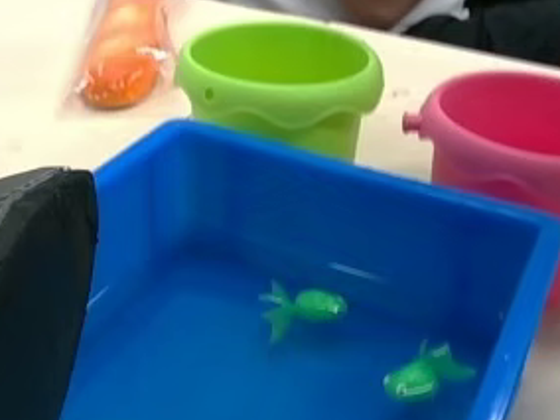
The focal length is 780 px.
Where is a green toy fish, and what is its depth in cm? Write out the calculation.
Position in the image: (312, 306)
Endpoints: (265, 315), (328, 292)
Size in the image = sqrt((328 - 265)^2 + (315 - 292)^2) = 67 px
Physical size ≈ 3.0 cm
Depth = focal length * physical size / size in the image = 780 * 3.0 / 67 = 34.9 cm
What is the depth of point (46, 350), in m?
0.077
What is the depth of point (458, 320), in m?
0.329
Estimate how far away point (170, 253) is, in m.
0.370
